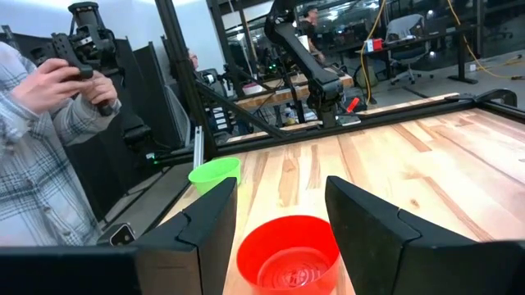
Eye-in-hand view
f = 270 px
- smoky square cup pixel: Smoky square cup not found.
- red bowl visible: Yes.
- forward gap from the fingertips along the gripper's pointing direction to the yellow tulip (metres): Not in view.
